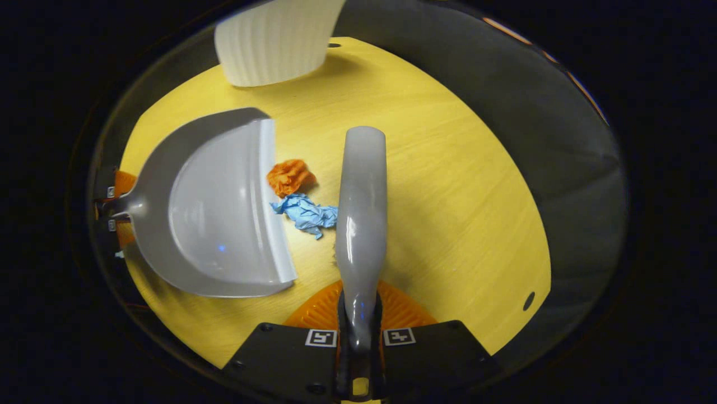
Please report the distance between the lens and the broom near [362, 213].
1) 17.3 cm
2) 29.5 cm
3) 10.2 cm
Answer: 3
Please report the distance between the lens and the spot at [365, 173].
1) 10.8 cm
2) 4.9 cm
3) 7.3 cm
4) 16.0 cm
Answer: 1
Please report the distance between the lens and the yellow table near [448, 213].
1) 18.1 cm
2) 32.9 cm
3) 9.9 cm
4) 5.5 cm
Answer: 1
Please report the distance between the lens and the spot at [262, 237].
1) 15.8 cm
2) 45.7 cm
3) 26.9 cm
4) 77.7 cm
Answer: 1
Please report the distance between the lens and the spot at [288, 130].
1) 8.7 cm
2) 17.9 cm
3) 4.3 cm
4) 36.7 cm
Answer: 2
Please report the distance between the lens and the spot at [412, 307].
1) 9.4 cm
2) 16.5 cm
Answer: 1
